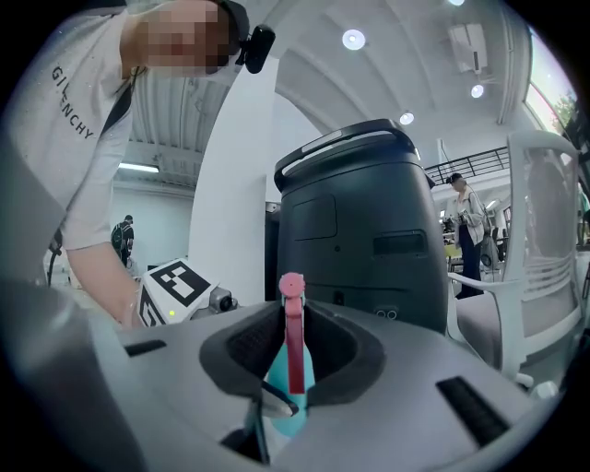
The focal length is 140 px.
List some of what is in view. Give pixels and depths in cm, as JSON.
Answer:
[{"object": "pink trigger", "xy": [292, 323], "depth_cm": 9.6}]

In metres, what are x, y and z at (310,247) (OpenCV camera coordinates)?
(0.048, 0.038, 0.401)

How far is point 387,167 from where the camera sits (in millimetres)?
299

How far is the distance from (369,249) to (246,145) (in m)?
0.550

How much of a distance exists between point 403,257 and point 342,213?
0.595 feet

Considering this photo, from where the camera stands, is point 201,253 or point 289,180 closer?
point 201,253

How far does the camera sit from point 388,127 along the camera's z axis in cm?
25.3

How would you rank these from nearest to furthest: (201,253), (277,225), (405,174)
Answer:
(405,174), (201,253), (277,225)

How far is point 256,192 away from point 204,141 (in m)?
2.510

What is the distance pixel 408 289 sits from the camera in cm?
24.0

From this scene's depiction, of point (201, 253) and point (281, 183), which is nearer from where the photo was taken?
point (201, 253)

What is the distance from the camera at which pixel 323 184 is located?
399 mm

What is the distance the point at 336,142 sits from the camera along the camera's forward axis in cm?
32.7

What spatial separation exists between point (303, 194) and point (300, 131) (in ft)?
8.475

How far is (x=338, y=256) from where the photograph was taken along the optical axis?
341mm

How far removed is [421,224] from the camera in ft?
0.813

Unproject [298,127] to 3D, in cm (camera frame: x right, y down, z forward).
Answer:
(8.3, -202.1, 224.9)

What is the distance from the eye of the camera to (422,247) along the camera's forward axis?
0.789 feet
